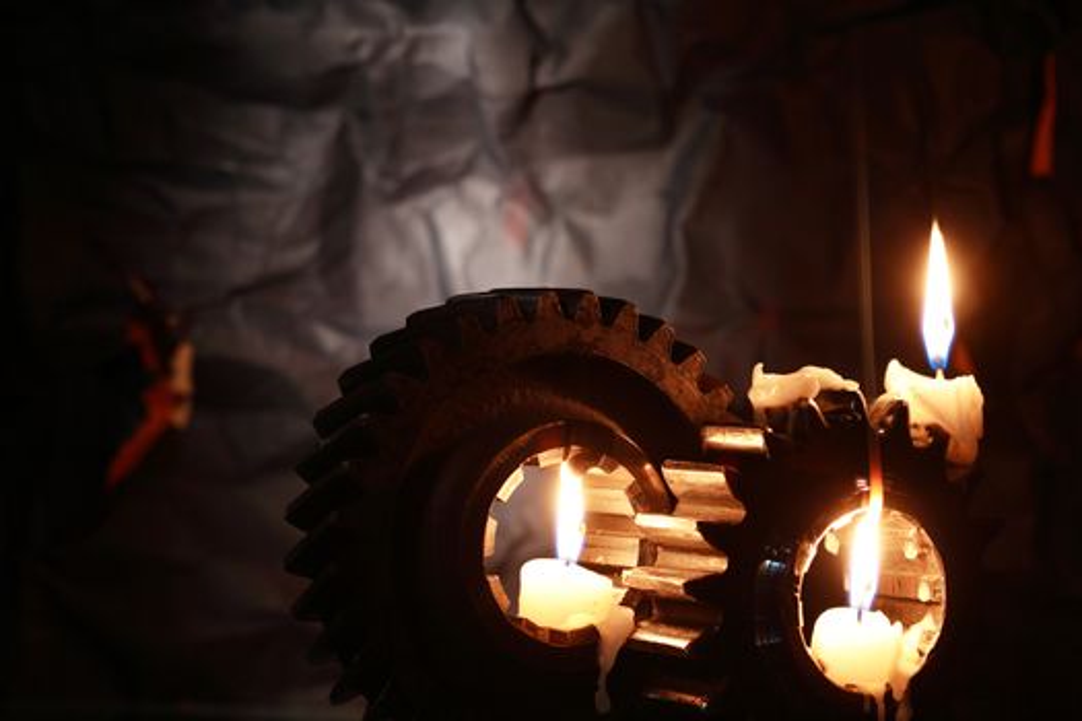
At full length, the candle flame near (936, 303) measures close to 3.5 centimetres.
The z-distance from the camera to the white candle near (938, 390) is 35.0 centimetres.
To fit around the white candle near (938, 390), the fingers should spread 2.0 centimetres.
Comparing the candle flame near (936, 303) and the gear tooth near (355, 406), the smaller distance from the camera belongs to the gear tooth.
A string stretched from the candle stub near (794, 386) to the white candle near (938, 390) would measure 3.6 centimetres.
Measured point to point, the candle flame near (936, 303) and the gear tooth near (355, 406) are 14.8 centimetres apart.
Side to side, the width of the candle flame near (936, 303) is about 0.6 centimetres.
